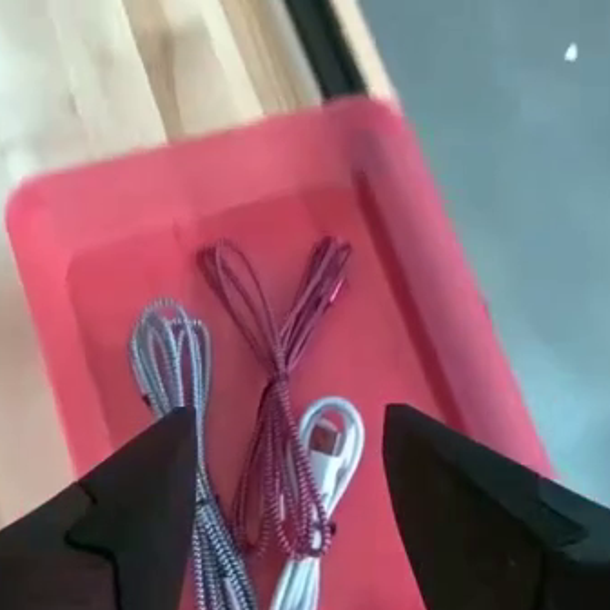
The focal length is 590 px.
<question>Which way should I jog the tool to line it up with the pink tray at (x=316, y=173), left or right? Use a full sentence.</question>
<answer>From the hand's current position, the pink tray at (x=316, y=173) is to the right.</answer>
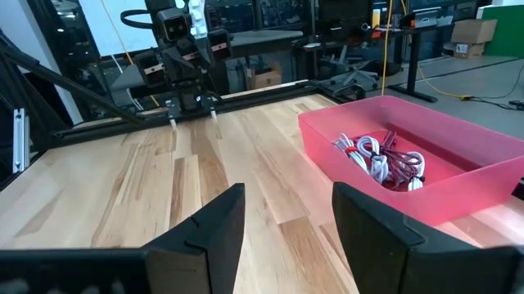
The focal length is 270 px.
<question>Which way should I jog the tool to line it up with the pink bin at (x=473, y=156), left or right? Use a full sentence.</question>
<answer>From the hand's current position, the pink bin at (x=473, y=156) is to the right.</answer>
